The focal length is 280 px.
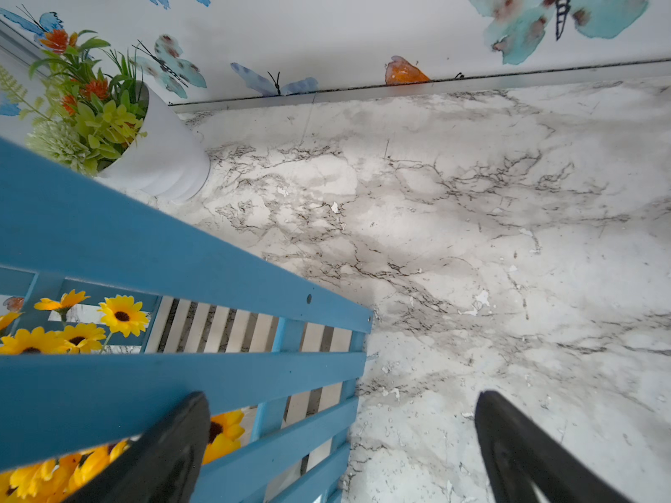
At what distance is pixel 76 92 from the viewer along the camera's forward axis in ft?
0.97

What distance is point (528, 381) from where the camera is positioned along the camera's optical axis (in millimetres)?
224

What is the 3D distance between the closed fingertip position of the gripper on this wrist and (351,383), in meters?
0.17

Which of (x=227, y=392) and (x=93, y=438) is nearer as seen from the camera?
(x=93, y=438)

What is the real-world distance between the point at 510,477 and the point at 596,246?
9.08 inches

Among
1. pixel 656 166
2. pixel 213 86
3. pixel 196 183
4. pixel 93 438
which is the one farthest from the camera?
pixel 213 86

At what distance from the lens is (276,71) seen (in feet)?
1.34

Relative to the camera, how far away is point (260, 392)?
0.420 feet

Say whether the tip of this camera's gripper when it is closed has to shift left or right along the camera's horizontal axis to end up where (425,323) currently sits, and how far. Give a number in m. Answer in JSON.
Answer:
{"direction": "right", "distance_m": 0.083}

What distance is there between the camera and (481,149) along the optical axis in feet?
0.95

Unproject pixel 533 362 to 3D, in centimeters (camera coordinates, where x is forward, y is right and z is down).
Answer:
(22.6, 15.8, 8.3)

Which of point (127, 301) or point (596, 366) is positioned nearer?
point (596, 366)

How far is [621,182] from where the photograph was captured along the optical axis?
0.777 feet

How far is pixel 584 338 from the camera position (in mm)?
218

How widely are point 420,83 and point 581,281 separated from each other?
270 millimetres

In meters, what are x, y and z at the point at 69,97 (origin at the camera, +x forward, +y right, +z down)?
(0.296, -0.282, -0.153)

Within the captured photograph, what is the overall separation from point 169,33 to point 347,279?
1.381 feet

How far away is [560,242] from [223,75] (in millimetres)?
496

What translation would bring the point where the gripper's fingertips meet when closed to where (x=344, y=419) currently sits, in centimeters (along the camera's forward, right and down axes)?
(14.2, 0.7, 8.2)

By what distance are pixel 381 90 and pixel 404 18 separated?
0.253 ft

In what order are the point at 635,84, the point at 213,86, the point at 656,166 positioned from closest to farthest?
1. the point at 656,166
2. the point at 635,84
3. the point at 213,86

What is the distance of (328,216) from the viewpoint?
335 millimetres

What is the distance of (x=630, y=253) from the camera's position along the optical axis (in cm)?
22.2

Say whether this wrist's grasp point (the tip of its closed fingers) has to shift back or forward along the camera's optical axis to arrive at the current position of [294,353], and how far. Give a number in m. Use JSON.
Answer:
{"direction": "forward", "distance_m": 0.058}

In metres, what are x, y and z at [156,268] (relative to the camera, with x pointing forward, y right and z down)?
(0.080, -0.051, 0.005)

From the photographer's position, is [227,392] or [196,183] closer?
[227,392]

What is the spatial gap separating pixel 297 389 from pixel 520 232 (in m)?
0.23
